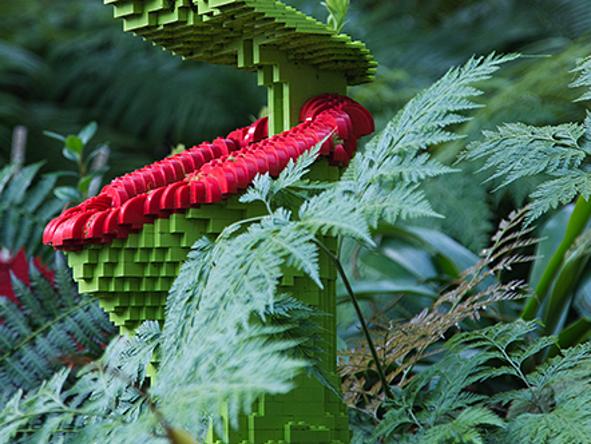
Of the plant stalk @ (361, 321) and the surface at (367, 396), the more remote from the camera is the surface at (367, 396).
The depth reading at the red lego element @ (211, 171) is 962 millimetres.
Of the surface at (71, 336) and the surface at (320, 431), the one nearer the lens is the surface at (320, 431).
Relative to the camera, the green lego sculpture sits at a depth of 952 millimetres.
